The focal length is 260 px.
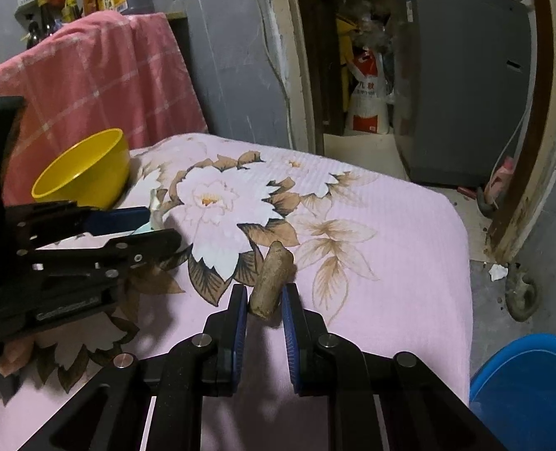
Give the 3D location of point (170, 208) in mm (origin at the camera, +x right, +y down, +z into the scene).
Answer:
(-90, -14, 202)

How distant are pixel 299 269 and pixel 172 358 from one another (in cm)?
8.7

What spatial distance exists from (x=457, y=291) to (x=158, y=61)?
559mm

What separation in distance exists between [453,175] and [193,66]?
3.328ft

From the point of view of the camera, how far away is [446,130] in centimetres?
75.8

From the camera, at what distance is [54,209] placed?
0.140 meters

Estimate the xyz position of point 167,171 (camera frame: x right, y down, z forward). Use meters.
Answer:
(-0.107, -0.053, 0.232)

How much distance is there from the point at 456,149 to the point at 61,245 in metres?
1.144

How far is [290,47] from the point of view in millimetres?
460

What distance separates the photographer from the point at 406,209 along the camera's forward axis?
173 mm

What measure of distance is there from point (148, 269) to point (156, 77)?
415mm

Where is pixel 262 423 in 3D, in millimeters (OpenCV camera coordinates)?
(-5, 90, 91)

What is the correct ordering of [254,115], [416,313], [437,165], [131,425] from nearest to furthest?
[131,425] < [416,313] < [254,115] < [437,165]

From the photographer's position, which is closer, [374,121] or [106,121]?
[106,121]

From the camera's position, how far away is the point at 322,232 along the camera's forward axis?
157mm

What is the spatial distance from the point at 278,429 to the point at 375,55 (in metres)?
1.520

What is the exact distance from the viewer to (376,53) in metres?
1.091

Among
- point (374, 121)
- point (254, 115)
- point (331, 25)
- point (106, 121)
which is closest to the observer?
point (106, 121)

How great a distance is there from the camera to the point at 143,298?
16.0 cm

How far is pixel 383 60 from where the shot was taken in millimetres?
1103

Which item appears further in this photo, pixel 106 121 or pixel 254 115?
pixel 254 115

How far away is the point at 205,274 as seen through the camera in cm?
15.9

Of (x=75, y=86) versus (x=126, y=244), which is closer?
(x=126, y=244)
